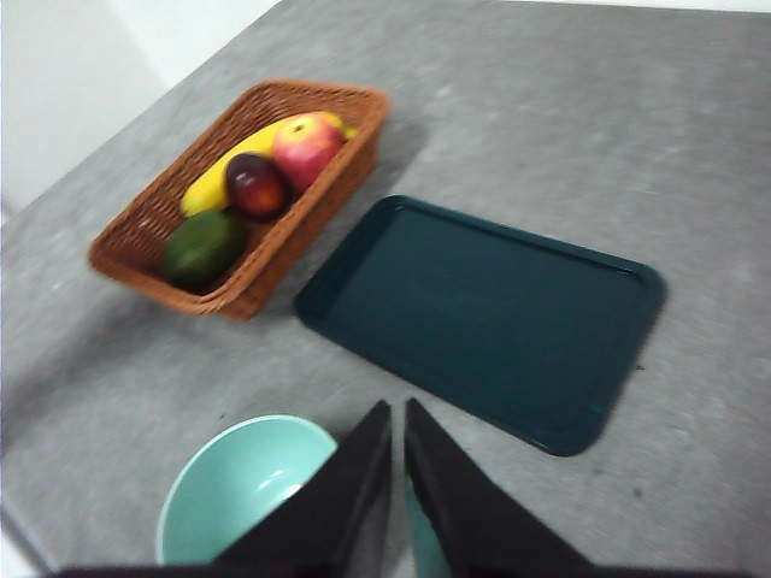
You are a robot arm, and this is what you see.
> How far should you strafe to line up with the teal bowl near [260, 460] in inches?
left by 3.6 inches
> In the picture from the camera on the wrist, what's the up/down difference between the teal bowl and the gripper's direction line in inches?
down by 6.8 inches
